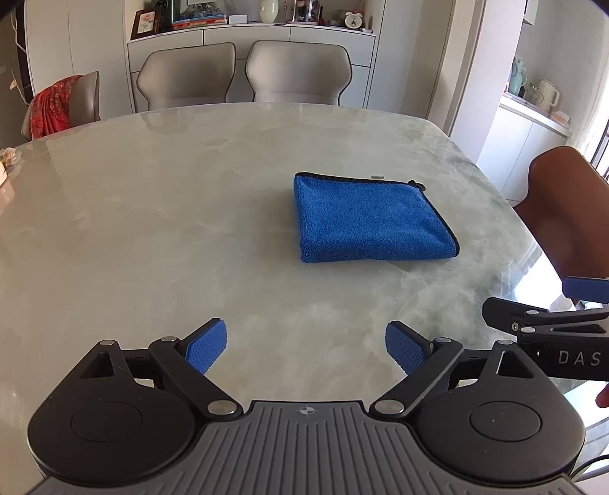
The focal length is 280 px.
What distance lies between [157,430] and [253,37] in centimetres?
145.1

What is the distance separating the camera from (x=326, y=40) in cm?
106.8

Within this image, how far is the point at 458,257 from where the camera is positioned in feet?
1.211

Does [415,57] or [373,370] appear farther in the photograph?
[415,57]

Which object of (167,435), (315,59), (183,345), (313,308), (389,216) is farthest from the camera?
(315,59)

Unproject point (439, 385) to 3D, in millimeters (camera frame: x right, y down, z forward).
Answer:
(37, 36, 69)

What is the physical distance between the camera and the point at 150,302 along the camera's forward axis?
0.279 m

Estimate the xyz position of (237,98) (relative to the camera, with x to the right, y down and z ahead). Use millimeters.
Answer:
(-317, -726, 1138)

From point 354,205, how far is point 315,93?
0.987 metres

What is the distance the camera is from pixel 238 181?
43.7 centimetres

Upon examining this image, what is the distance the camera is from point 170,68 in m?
0.910

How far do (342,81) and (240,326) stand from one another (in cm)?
115.9

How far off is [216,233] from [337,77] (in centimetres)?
104.1

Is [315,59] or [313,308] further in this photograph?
[315,59]

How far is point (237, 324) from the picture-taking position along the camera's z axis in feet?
0.906

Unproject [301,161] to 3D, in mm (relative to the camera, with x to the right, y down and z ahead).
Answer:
(-9, -171, 491)

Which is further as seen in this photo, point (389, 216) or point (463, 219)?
point (463, 219)

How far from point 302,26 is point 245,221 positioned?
1197 millimetres

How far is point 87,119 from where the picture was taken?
775 millimetres

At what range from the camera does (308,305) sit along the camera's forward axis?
0.980 ft

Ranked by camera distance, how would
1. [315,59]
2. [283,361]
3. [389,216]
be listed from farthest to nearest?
[315,59] → [389,216] → [283,361]

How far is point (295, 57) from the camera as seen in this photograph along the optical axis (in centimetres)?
99.6

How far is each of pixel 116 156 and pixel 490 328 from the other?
0.716 meters
